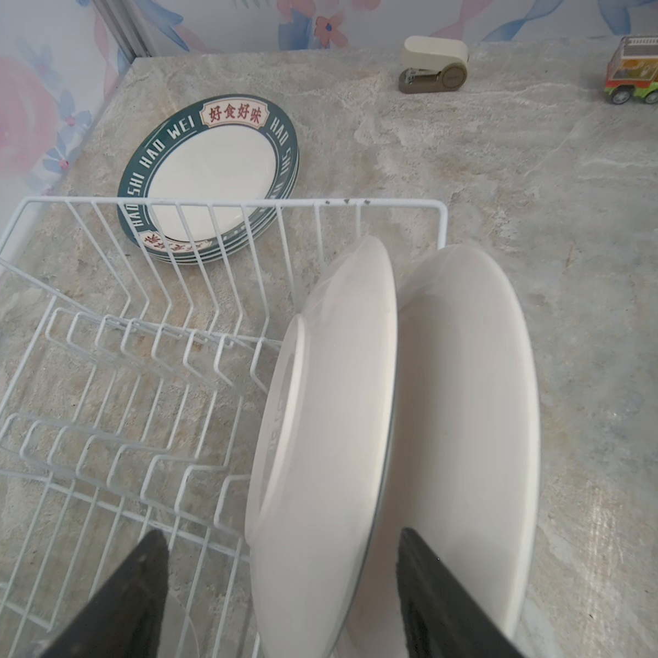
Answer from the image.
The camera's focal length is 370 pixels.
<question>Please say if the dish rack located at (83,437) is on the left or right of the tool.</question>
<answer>Left, that's it.</answer>
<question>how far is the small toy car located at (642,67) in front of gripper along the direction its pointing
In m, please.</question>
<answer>About 0.295 meters.</answer>
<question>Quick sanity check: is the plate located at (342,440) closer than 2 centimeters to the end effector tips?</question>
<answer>No.</answer>
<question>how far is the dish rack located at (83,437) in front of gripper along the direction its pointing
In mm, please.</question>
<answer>Roughly 209 millimeters ahead of the tips.</answer>
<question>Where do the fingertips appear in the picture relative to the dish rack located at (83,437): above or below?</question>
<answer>The fingertips appear below the dish rack located at (83,437) in the picture.</answer>
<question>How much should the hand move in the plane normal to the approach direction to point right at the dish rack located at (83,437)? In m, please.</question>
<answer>Move the gripper 0.181 meters left and 0.144 meters down.</answer>
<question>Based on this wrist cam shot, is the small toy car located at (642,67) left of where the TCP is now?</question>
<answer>No.</answer>
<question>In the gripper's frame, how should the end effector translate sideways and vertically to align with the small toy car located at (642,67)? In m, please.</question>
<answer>Go 0.298 meters right and 0.137 meters up.</answer>
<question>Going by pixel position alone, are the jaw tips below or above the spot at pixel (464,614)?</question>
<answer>In the picture, the jaw tips are above the spot at pixel (464,614).</answer>
